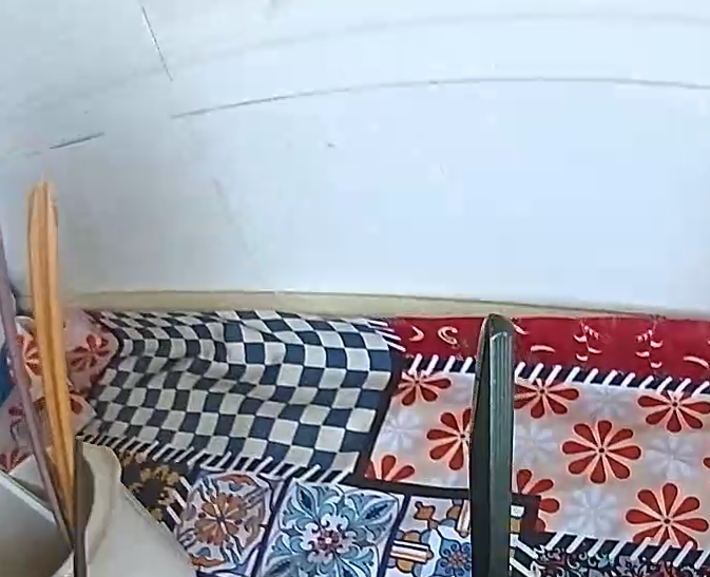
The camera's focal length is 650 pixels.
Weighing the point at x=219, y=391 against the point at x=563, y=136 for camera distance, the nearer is the point at x=563, y=136.
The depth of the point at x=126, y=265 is 45.1 cm.
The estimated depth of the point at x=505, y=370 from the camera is 9.8 cm.
